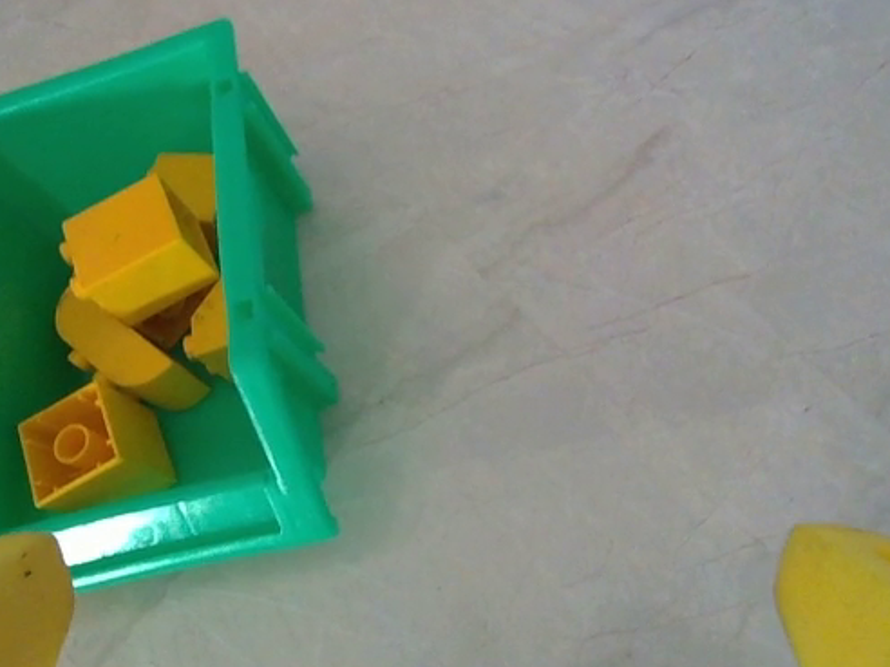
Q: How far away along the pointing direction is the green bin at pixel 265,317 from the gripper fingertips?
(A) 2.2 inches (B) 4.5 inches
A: B
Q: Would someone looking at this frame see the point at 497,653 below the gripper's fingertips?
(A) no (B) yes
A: B
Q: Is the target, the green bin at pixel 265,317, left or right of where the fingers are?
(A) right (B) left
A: B
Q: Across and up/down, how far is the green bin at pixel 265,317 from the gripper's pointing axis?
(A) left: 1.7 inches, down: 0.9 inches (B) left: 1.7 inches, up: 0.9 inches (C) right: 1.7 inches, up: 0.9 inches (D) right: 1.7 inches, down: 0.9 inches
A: A
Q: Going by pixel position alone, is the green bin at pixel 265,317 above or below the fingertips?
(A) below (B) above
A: B
